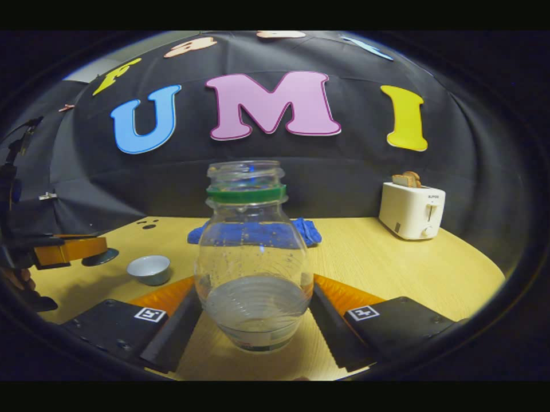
1. In terms of distance to the camera, which is greater: pixel <313, 235> or pixel <137, 274>?
Farther: pixel <313, 235>
2. does pixel <310, 186> exceed 900 millimeters in distance from the camera
No
3. Need depth of pixel <314, 293> from the camera.
I'd say 107 millimeters.
4. Depth of pixel <138, 126> from the viewer?
366 millimeters.
5. How far into the scene is pixel <144, 254>, counting from the camera?
It's about 327 millimeters away.
6. Estimate depth: pixel <190, 133>.
I'd estimate 443 millimeters.
